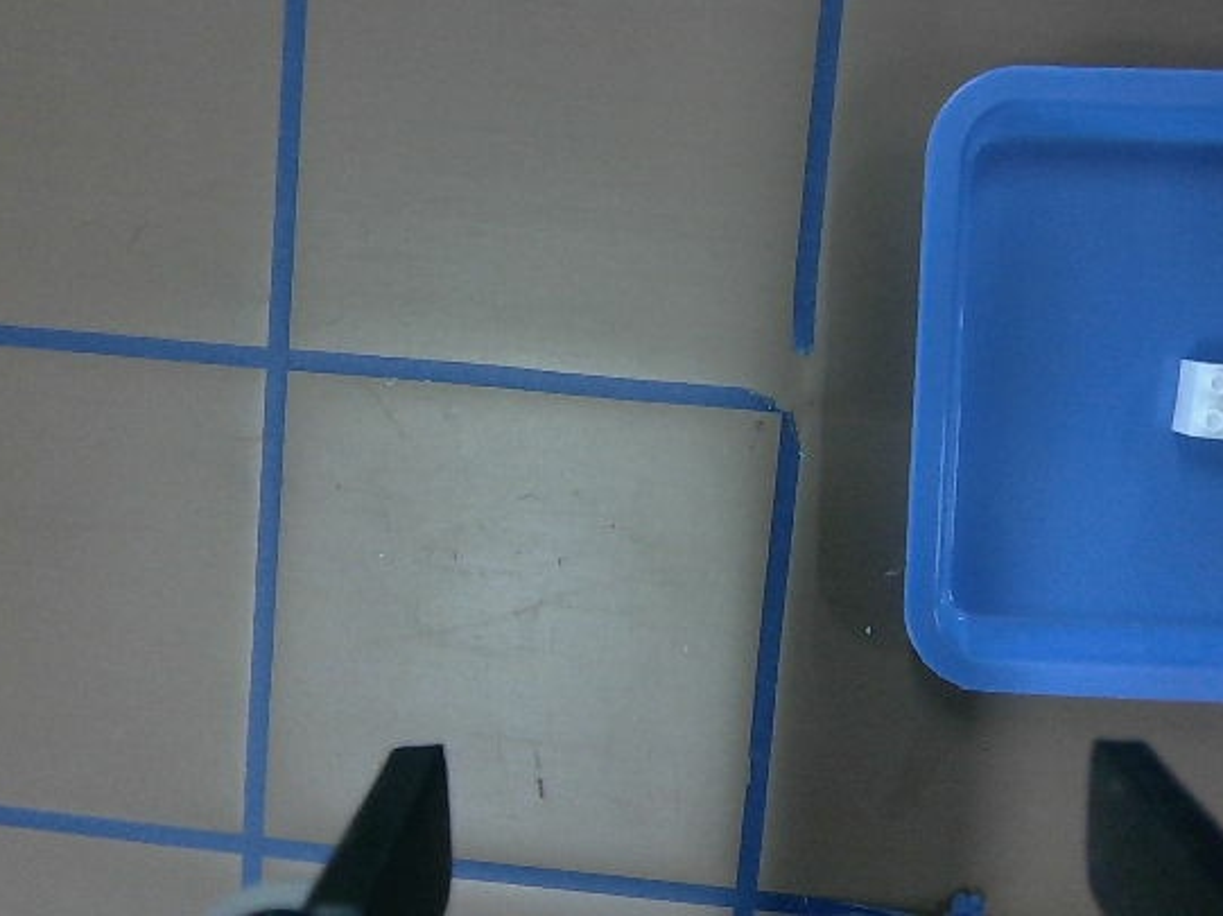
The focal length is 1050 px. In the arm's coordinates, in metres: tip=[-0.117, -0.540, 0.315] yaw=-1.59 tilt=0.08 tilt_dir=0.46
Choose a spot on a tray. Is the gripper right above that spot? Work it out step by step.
Tray: pixel (968, 634)
Going straight down, the gripper lands at: (751, 470)
Offset right in the image ≈ 0.094 m
Offset up in the image ≈ -0.074 m
Image right, in the arm's axes = (cos(yaw), sin(yaw)) = (cos(-1.59), sin(-1.59)) = (-0.019, -1.000)
Image up, in the arm's axes = (-sin(yaw), cos(yaw)) = (1.000, -0.019)
Move = offset right × image right + offset up × image up = 0.094 × (-0.019, -1.000) + (-0.074) × (1.000, -0.019) = (-0.076, -0.093) m
New position = tip + move = (-0.117, -0.540) + (-0.076, -0.093) = (-0.193, -0.633) m
Length of the move = √((-0.076)² + (-0.093)²) = 0.120 m
Lined up (within 0.02 m)? 0.120 ≥ 0.02, so no
